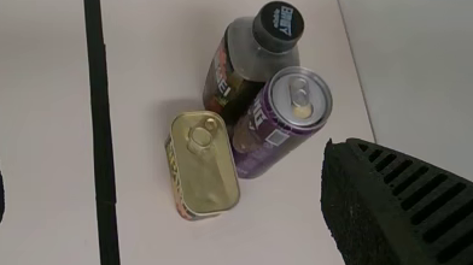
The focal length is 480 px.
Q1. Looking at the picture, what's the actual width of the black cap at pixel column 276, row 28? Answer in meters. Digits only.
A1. 0.038

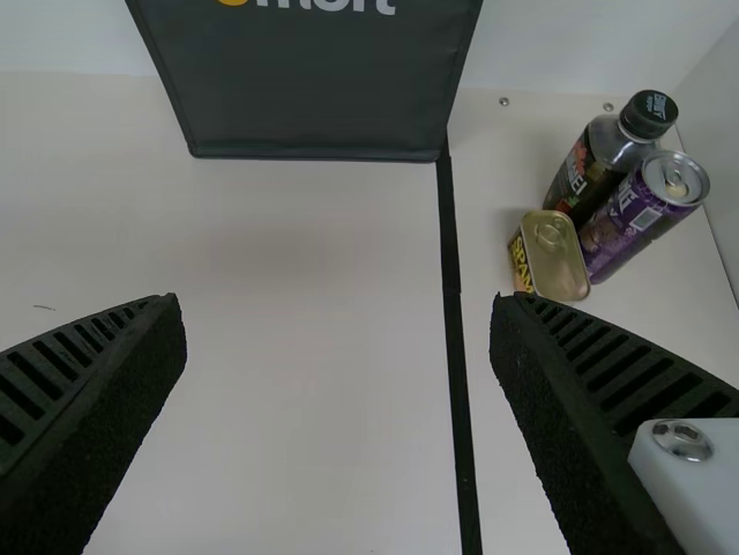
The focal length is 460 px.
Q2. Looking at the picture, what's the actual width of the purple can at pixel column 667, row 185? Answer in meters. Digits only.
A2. 0.053

